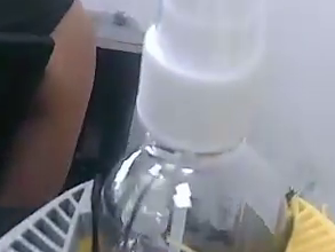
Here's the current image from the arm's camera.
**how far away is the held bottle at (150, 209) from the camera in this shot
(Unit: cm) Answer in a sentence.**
In camera coordinates, the held bottle at (150, 209) has a depth of 11.0 cm.

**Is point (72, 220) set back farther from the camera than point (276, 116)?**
Nope

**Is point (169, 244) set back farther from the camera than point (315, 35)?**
Nope

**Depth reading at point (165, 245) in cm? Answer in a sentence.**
The distance from the camera to point (165, 245) is 10.9 cm.

